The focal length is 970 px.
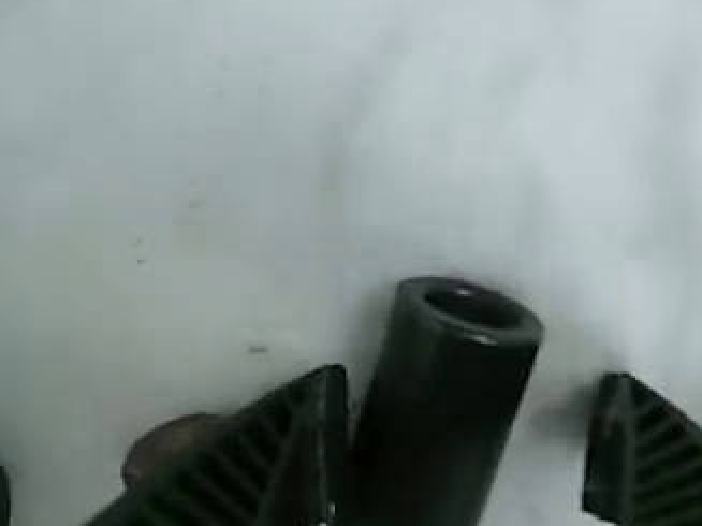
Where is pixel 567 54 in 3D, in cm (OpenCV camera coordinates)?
(2.8, -2.7, 12.2)

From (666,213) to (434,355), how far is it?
3.6 centimetres

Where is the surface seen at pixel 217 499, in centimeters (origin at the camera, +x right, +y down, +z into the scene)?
(-1.4, 2.6, 10.6)

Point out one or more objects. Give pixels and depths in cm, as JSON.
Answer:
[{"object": "black sleeve", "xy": [436, 432], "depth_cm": 12.5}]

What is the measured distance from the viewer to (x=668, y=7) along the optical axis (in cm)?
11.8

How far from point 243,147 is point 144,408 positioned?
0.04 metres

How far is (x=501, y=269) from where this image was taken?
5.14 inches

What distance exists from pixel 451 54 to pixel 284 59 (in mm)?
22

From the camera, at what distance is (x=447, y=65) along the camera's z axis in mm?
125

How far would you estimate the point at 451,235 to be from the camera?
0.429 feet

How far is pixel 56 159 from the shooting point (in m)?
0.14

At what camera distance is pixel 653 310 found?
12.8 cm

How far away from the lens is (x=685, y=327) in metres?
0.13

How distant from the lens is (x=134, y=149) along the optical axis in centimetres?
13.5

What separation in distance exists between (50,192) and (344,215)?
0.137 feet
